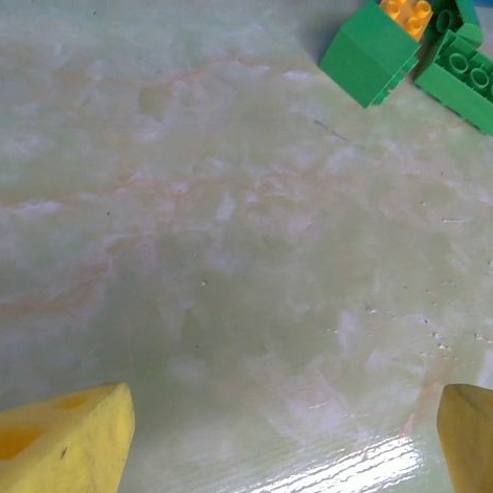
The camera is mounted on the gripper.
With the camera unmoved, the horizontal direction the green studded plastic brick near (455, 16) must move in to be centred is left.
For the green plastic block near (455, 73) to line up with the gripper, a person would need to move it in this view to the left.
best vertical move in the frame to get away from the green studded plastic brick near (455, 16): down
